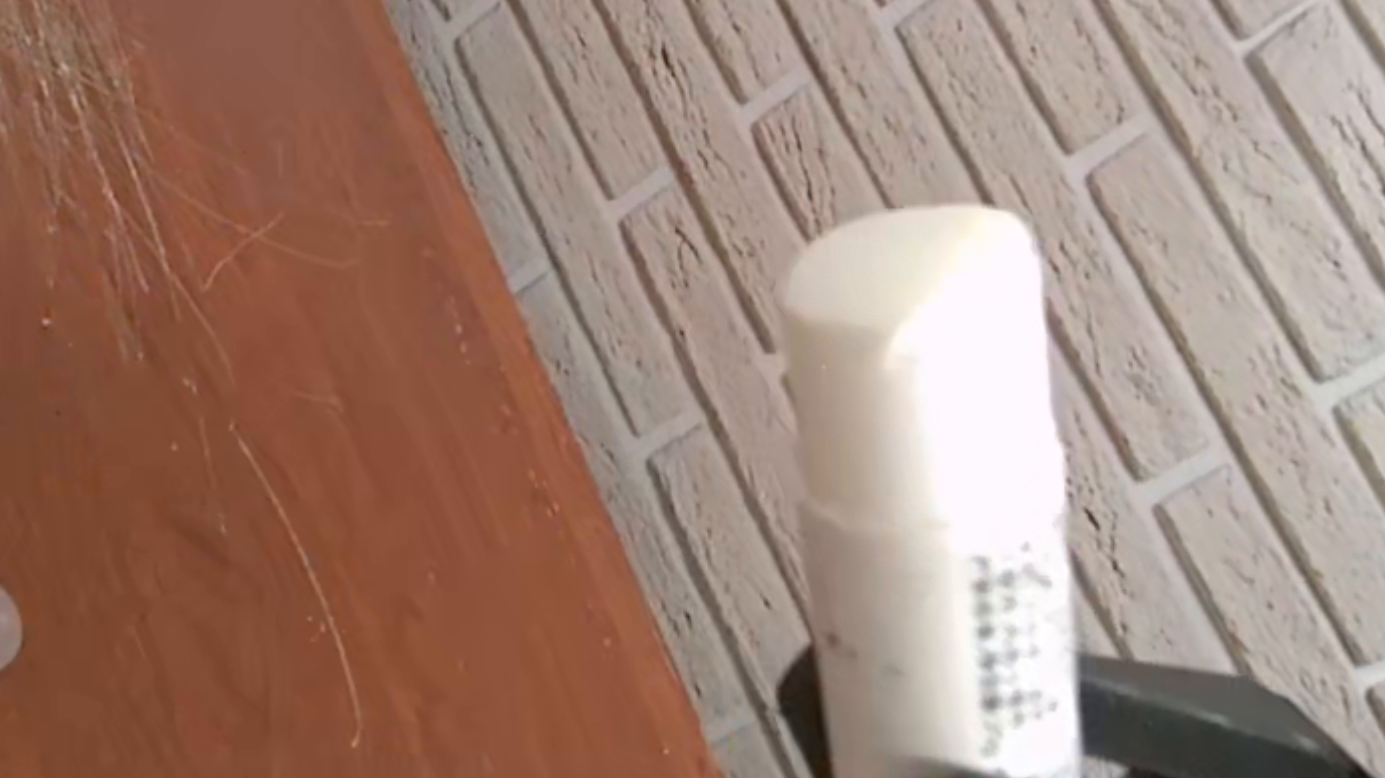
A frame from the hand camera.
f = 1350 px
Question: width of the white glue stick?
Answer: 2.4 centimeters.

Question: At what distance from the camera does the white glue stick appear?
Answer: 11.3 centimeters.

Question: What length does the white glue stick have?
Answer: 4.9 centimeters.

